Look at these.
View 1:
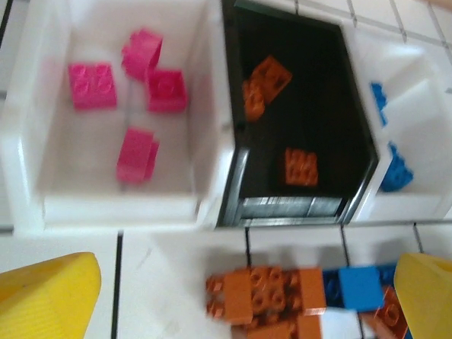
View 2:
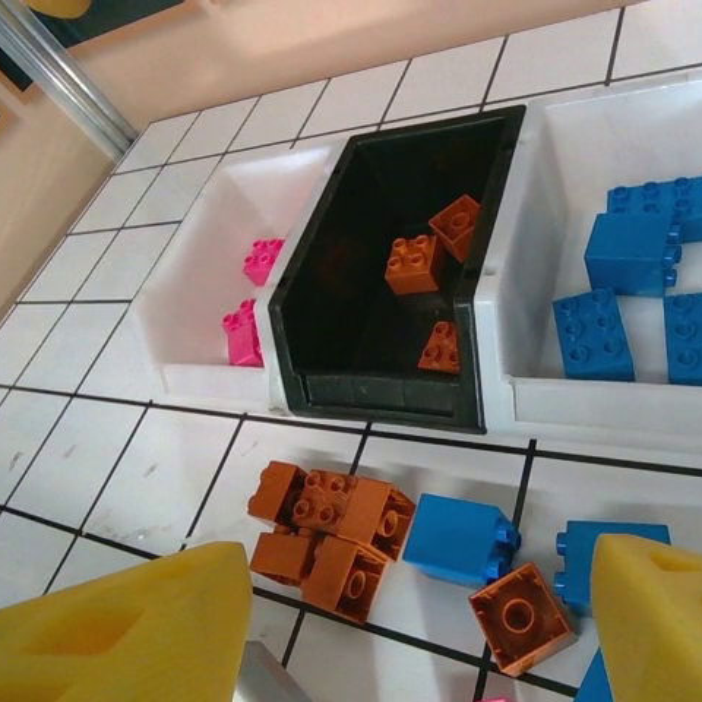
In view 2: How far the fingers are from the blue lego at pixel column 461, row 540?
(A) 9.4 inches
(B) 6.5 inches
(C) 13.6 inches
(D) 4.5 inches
(B) 6.5 inches
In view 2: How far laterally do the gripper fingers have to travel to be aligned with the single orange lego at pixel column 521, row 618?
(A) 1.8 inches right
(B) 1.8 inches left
(A) 1.8 inches right
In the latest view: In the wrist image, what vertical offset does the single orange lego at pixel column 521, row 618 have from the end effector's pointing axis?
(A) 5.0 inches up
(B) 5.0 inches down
(B) 5.0 inches down
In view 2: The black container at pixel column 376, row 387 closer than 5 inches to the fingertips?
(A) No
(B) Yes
(A) No
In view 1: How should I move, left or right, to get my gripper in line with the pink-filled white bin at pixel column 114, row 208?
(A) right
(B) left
(B) left
